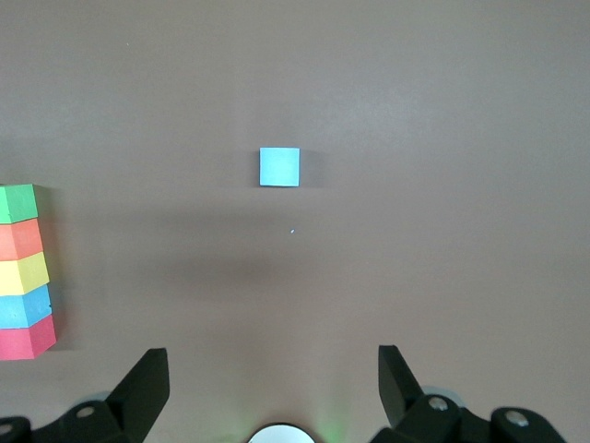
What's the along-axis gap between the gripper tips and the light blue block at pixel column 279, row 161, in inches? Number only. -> 15.9
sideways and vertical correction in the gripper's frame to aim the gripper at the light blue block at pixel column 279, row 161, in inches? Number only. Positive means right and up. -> [-0.5, 4.2]
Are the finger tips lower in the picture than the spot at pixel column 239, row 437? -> no
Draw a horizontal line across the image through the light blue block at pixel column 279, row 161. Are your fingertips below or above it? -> below
